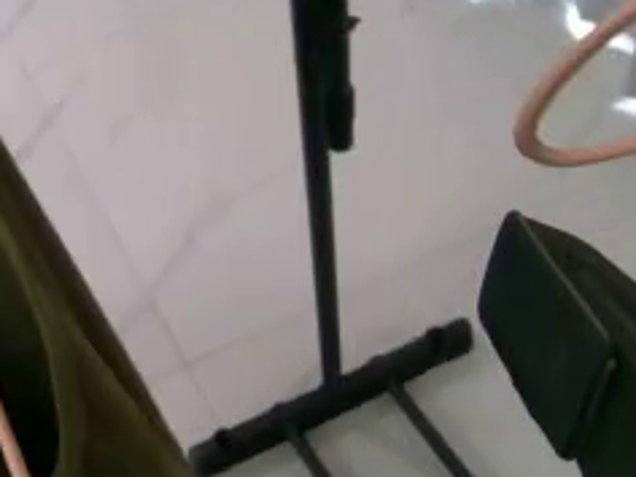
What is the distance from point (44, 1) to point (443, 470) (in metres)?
1.326

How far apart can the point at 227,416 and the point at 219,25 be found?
88.1 cm

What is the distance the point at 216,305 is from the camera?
1282 mm

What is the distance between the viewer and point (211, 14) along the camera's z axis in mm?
1766

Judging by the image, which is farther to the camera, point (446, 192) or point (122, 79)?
point (122, 79)

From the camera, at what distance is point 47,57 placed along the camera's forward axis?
5.640 ft

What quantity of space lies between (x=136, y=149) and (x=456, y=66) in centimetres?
56.5

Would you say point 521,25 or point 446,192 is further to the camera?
point 521,25

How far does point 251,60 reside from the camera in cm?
166.1

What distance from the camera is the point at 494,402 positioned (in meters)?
1.174

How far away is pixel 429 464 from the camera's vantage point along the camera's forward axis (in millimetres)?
1116

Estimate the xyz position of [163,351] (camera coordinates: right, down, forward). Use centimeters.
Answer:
(-21.9, 16.1, 122.8)

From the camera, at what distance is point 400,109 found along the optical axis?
1.536 meters

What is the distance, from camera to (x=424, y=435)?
113.9 cm

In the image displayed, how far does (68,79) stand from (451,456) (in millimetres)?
1022

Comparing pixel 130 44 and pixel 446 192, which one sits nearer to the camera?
pixel 446 192

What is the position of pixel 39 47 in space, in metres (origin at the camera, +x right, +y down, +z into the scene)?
(-0.569, -0.399, 1.742)

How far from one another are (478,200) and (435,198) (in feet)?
0.199

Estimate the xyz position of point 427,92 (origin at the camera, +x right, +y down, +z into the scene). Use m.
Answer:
(0.173, -0.244, 1.564)

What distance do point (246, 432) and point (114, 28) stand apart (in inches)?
39.28

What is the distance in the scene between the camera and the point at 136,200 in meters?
1.432
